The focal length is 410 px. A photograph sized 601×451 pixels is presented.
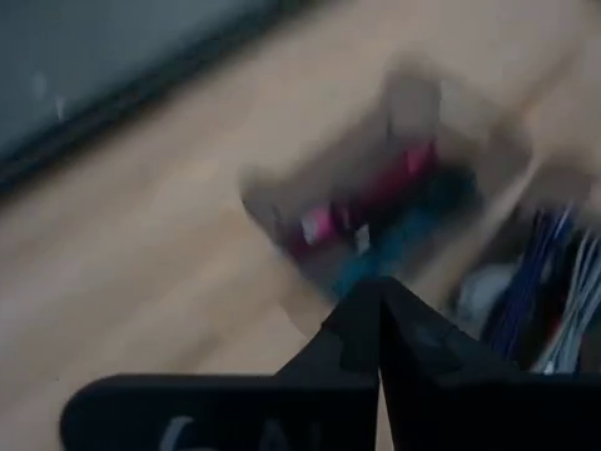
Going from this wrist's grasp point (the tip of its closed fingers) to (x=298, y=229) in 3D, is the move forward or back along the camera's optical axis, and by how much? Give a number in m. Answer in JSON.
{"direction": "forward", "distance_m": 0.243}

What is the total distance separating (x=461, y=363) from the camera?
0.060 metres

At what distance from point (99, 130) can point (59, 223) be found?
104 millimetres

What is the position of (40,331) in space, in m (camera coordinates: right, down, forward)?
(-0.217, 0.089, 0.361)

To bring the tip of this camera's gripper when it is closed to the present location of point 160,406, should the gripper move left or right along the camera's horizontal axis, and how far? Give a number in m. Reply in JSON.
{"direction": "left", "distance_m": 0.033}

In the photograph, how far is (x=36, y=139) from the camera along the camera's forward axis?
429 millimetres

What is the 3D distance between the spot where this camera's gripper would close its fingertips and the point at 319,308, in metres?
0.239

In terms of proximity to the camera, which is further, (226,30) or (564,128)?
(226,30)

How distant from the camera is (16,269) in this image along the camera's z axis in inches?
15.23

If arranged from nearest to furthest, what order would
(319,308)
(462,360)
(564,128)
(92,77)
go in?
1. (462,360)
2. (319,308)
3. (564,128)
4. (92,77)

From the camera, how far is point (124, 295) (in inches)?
14.41

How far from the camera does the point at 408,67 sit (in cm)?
43.6

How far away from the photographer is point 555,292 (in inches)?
11.37

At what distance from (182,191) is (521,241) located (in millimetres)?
318

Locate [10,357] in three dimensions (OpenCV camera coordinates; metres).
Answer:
(-0.236, 0.109, 0.355)

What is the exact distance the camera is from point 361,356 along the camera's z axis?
0.209 feet

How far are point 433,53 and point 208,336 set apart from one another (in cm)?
37.6

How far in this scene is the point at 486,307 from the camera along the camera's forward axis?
31.0 cm

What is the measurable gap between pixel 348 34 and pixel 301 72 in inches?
3.03

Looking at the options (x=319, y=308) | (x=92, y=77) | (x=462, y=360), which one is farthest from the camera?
(x=92, y=77)

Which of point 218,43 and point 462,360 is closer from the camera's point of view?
point 462,360

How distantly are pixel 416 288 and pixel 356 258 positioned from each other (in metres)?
0.058

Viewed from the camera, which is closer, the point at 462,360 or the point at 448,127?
the point at 462,360

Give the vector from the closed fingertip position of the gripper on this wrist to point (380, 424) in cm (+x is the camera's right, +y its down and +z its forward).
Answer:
(3.9, 13.0, 19.2)

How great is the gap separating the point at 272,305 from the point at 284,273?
0.029 metres

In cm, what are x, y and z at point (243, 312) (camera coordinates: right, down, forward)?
(-4.7, 7.3, 34.8)

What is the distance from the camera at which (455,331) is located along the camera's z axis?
0.071 metres
